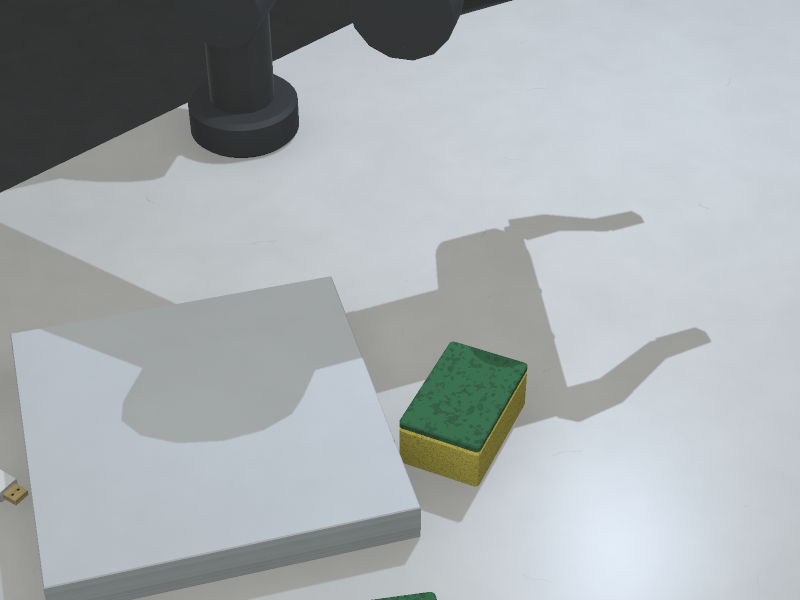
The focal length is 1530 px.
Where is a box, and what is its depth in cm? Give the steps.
Pixel: (205, 443)
Edges: (28, 474), (382, 410)
Apparent span = sqrt((382 - 28)**2 + (474 - 410)**2) = 360 px
Real span ~ 24.1 cm
Depth = focal length * real span / apparent span = 1530 * 24.1 / 360 = 102.4 cm
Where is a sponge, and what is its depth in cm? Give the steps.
Pixel: (463, 413)
Edges: (428, 471), (494, 354)
Apparent span = sqrt((494 - 428)**2 + (471 - 354)**2) = 134 px
Real span ~ 9.7 cm
Depth = focal length * real span / apparent span = 1530 * 9.7 / 134 = 110.8 cm
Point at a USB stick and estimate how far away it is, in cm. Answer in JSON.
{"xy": [11, 489], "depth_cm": 103.0}
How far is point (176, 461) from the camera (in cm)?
101.9
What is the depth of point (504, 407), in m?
1.045
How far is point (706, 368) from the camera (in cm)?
112.8
